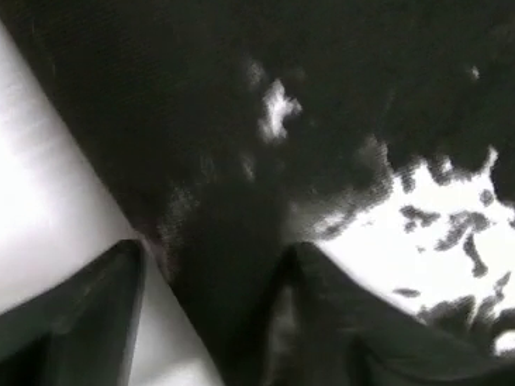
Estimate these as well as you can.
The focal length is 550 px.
Distance from the claw tips to the garment at (400, 52) is estimated at 8.0 centimeters.
